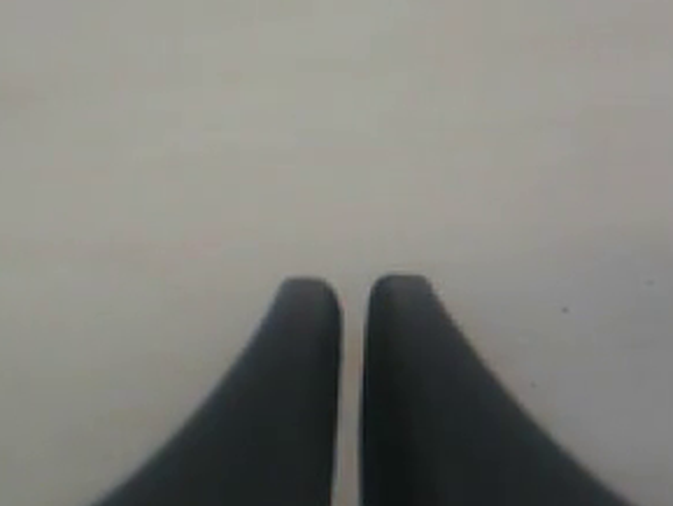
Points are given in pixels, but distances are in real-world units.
Q: What's the straight distance from the point at column 271, row 448 over to the point at column 122, row 33?
A: About 48cm
Q: Could you estimate how far the point at column 601, row 399 is from the camera?
A: About 35cm
Q: Say the depth of the point at column 122, row 33.
A: About 54cm
